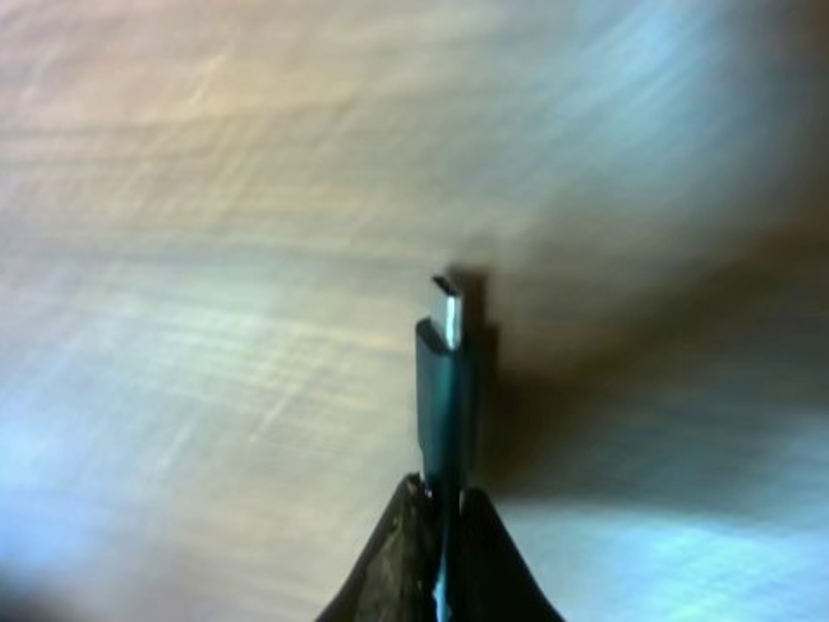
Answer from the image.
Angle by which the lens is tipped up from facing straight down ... 42°
